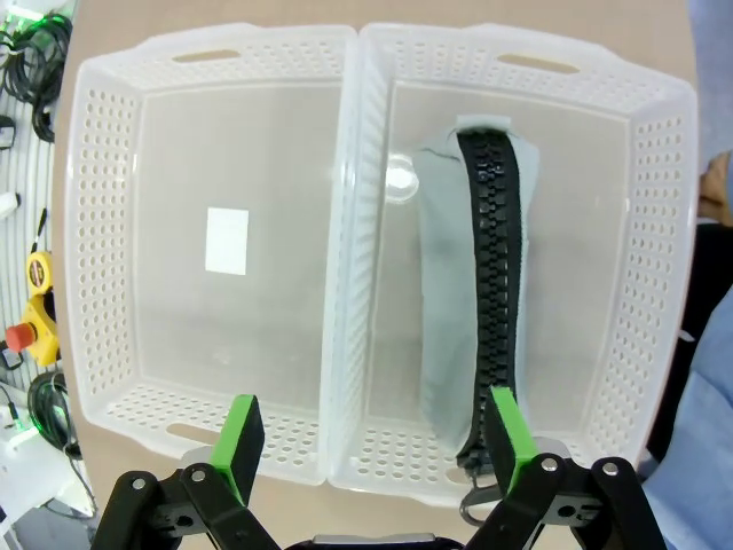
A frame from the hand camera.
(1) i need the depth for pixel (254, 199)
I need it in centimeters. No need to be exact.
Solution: It's 30 cm away.
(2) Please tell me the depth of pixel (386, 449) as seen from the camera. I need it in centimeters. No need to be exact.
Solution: 29 cm or so.
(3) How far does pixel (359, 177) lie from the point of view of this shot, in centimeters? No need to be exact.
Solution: Its depth is about 23 cm.
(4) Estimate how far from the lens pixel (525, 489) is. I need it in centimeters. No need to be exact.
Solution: It's 9 cm away.
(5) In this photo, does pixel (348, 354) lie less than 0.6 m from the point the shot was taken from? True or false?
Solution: true
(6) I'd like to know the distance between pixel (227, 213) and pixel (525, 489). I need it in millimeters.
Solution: Approximately 283 mm.
